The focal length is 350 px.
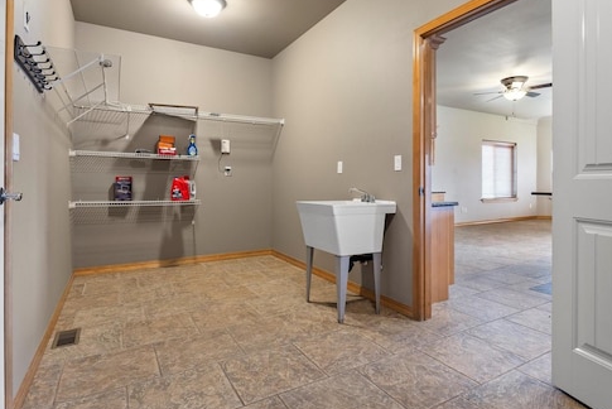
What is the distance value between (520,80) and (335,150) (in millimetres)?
3523

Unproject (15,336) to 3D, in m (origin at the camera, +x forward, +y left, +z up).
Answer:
(1.61, 1.22, -0.55)

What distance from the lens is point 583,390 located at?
1.47 m

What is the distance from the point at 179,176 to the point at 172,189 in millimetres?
203

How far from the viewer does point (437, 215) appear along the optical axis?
114 inches

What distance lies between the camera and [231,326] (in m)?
2.42

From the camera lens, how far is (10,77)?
1345 mm

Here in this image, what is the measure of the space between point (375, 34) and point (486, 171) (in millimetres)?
6210

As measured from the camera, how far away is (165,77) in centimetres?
403

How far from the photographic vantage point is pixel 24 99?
5.67 ft

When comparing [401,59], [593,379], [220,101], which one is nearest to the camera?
[593,379]

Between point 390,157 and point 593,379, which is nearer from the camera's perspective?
point 593,379

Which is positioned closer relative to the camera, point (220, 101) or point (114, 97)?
point (114, 97)

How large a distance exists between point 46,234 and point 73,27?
2351 mm

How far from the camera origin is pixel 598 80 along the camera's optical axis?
1319mm

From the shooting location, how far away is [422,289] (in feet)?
7.94

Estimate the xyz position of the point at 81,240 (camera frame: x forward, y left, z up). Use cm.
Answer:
(379, 229, -35)

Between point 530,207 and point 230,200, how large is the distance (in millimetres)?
7803

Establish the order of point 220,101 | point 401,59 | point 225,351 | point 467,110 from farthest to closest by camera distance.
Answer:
point 467,110
point 220,101
point 401,59
point 225,351

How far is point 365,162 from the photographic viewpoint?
294 cm

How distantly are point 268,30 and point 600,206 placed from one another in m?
3.46

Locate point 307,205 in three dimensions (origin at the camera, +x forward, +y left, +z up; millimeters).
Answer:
(2673, -17, 2)

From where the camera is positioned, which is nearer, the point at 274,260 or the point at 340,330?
the point at 340,330
